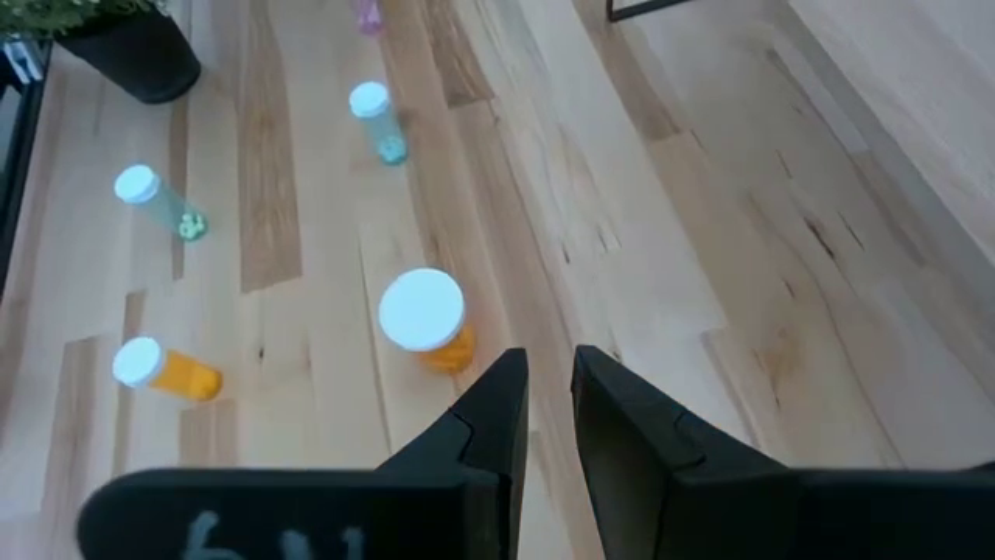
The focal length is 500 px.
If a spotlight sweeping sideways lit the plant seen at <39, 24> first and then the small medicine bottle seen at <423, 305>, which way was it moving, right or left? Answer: right
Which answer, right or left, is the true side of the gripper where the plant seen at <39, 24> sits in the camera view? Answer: left
